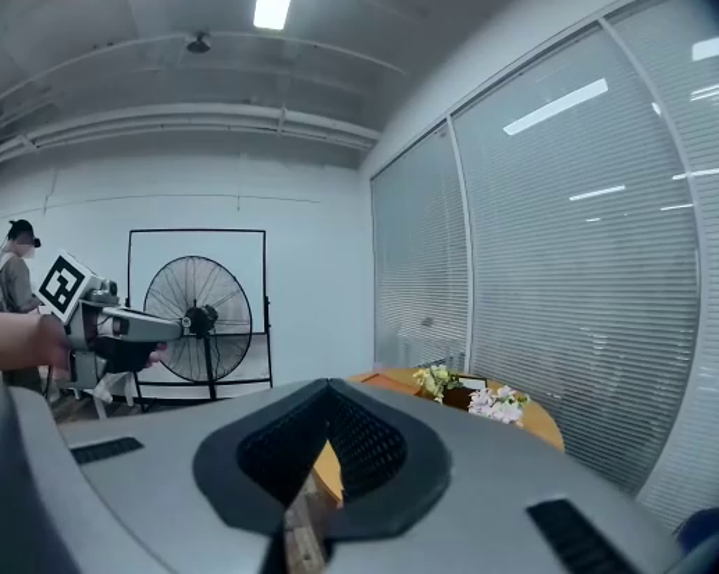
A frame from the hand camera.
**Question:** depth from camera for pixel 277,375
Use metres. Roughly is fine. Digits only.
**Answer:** 2.06

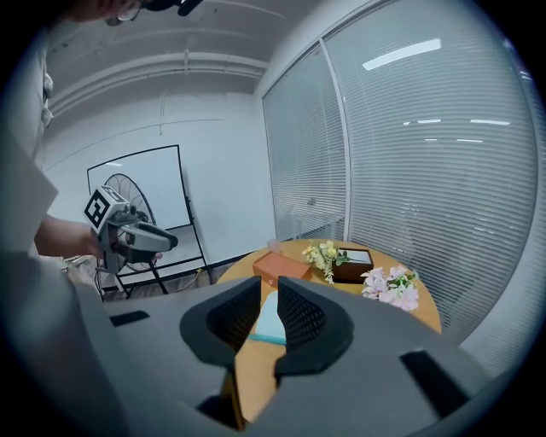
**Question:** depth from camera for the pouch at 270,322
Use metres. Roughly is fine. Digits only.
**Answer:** 0.36

